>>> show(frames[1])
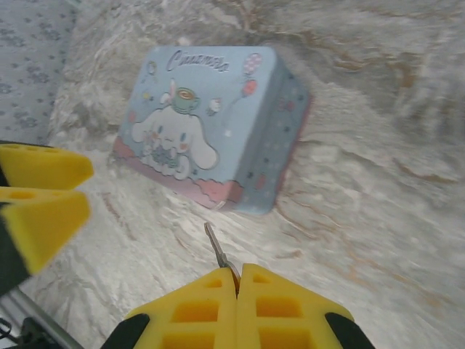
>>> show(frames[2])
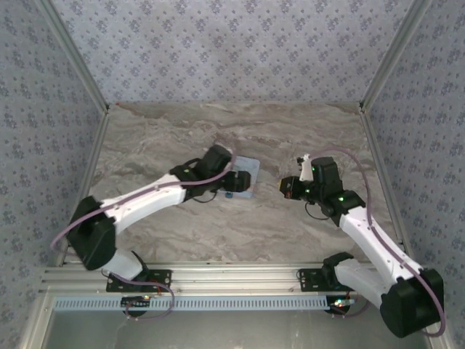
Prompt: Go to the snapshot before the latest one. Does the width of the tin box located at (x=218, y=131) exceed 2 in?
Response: Yep

